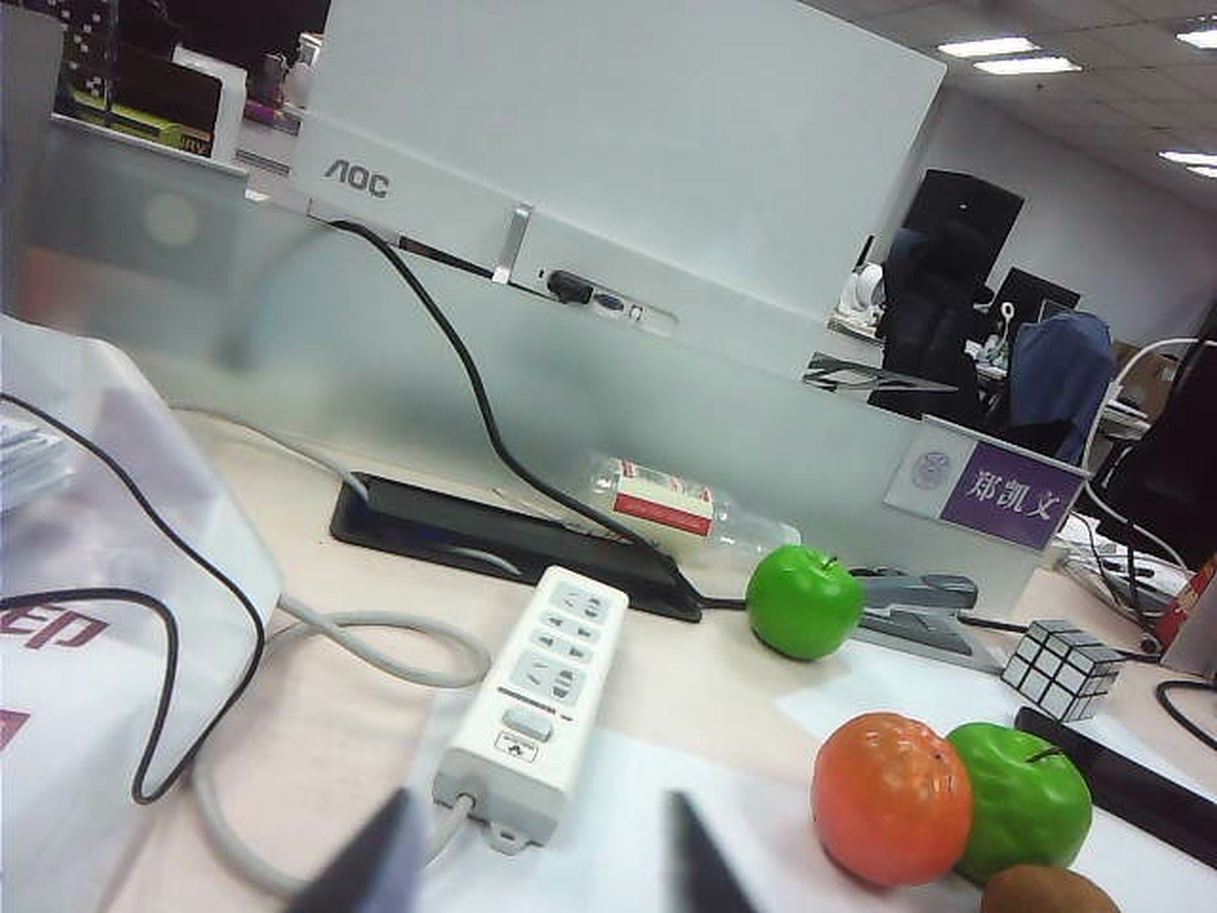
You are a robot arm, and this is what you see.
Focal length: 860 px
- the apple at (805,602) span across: 3.1 inches
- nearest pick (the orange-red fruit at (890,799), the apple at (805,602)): the orange-red fruit
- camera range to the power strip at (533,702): 15.8 inches
